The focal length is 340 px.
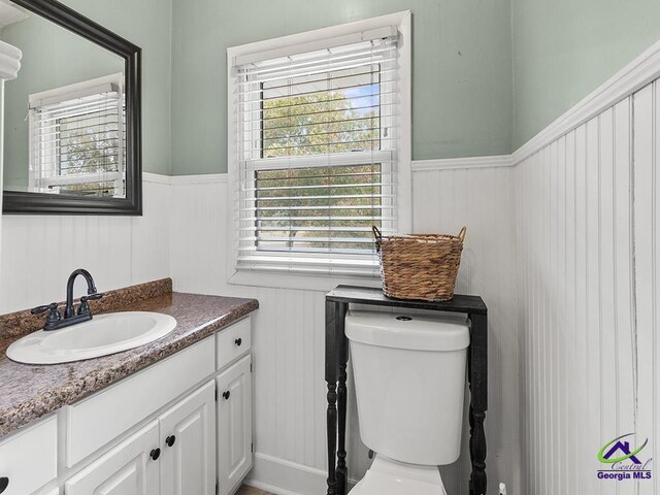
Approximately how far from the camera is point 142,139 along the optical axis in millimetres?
1689

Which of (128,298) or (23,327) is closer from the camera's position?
(23,327)

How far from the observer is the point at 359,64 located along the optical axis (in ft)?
4.96

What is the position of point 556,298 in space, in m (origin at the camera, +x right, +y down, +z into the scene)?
(0.59, 0.13, 0.88)

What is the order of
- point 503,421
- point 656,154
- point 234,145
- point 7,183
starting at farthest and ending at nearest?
point 234,145 → point 503,421 → point 7,183 → point 656,154

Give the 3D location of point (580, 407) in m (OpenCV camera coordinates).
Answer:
(0.54, 0.35, 0.74)

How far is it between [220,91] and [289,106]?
41cm

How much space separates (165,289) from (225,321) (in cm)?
62

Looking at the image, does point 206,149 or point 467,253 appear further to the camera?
point 206,149

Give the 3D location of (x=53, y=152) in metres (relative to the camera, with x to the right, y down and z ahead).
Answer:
(-1.07, -0.37, 1.30)

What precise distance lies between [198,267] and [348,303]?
35.2 inches

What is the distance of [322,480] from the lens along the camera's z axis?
5.21ft

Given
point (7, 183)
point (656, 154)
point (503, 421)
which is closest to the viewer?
point (656, 154)

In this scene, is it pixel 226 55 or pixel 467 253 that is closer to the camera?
pixel 467 253

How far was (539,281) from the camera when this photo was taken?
1024 mm

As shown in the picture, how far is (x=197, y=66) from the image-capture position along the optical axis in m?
1.81

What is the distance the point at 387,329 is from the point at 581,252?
652 millimetres

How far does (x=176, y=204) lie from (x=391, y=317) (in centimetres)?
132

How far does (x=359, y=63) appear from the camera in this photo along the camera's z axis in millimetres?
1511

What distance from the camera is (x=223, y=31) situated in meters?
1.76

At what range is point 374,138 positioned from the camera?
1529 mm

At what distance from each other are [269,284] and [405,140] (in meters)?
0.92

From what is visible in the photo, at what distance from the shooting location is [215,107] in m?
1.78
